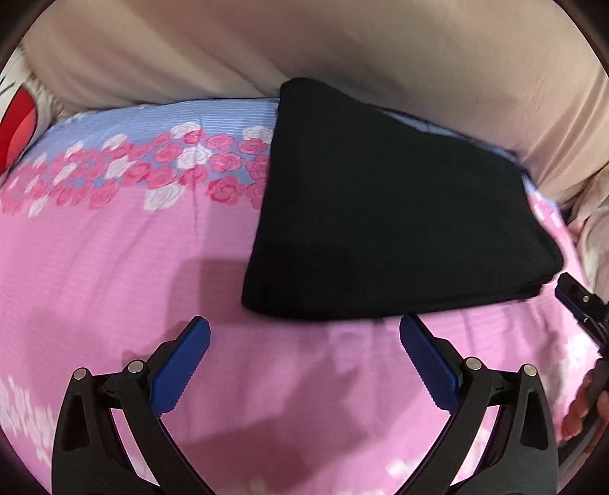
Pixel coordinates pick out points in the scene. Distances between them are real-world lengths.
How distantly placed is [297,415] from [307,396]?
0.011m

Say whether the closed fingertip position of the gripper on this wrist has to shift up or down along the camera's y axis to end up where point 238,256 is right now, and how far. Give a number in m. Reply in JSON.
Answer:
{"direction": "up", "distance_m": 0.029}

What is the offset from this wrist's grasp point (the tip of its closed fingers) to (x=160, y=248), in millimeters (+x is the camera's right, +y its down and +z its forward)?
(-93, -34, 4)

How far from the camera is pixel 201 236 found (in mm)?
146

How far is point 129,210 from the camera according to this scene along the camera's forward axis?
147mm

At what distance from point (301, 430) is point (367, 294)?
8.1cm

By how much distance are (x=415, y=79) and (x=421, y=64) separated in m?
0.025

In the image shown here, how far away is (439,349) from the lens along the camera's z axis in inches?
2.92

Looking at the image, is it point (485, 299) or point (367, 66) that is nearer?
point (485, 299)

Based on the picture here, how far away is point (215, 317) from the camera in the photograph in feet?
0.384

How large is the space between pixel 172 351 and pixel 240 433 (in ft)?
0.178

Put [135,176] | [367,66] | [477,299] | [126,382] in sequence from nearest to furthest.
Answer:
1. [126,382]
2. [477,299]
3. [135,176]
4. [367,66]

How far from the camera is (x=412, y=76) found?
18.9 centimetres

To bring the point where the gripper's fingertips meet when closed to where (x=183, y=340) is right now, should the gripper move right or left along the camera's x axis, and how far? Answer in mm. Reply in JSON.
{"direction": "left", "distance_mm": 49}

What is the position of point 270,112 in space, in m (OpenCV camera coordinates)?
(-0.039, -0.167, 0.252)

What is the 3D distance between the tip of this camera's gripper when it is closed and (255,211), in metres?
0.078

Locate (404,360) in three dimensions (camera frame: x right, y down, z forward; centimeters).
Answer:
(5.9, 6.6, 11.6)

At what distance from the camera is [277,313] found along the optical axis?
0.387 ft

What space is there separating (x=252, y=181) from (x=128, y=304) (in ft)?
0.429

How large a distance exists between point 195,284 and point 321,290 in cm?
7.3

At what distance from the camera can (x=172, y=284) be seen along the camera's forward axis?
4.84 inches

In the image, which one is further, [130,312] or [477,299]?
[477,299]

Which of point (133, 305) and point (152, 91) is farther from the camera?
point (152, 91)

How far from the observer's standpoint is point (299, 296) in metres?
0.118

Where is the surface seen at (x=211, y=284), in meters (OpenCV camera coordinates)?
(-0.053, 0.021, 0.128)

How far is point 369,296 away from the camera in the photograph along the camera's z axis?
0.407 ft

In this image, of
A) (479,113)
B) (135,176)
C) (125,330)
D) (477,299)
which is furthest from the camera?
(479,113)
